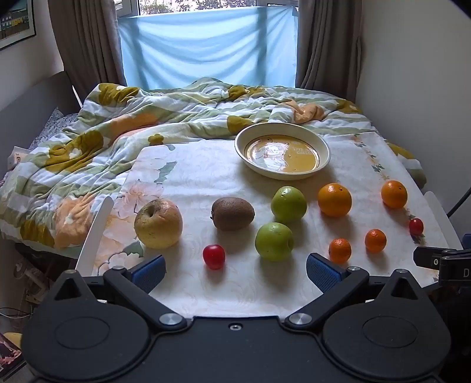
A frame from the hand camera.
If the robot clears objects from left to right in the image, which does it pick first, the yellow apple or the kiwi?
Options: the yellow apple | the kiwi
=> the yellow apple
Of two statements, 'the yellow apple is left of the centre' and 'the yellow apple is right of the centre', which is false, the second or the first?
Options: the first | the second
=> the second
